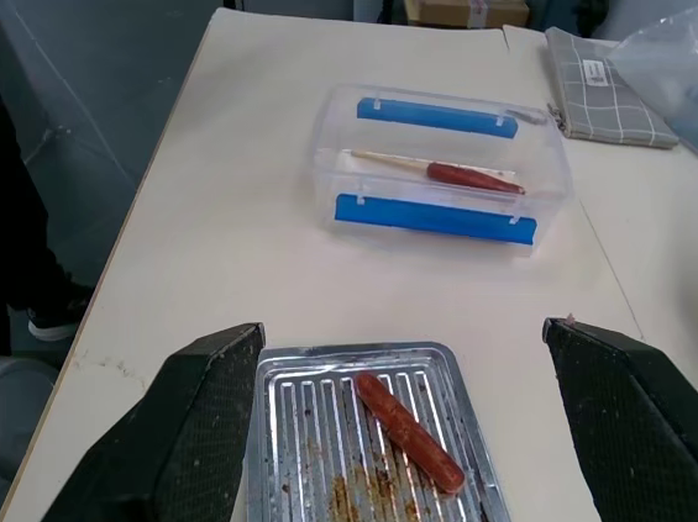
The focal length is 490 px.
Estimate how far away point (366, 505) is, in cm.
26.7
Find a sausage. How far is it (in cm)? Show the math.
Position in the image: (404, 431)
Opposite edges: (356, 378), (458, 489)
Size in pixels = √((458 − 356)² + (489 − 378)²) = 151 px
Actual size ≈ 8.8 cm
Distance = focal length × actual size ÷ size in pixels = 490 × 8.8 ÷ 151 = 28.6 cm
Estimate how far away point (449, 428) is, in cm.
29.5
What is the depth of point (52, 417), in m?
0.285
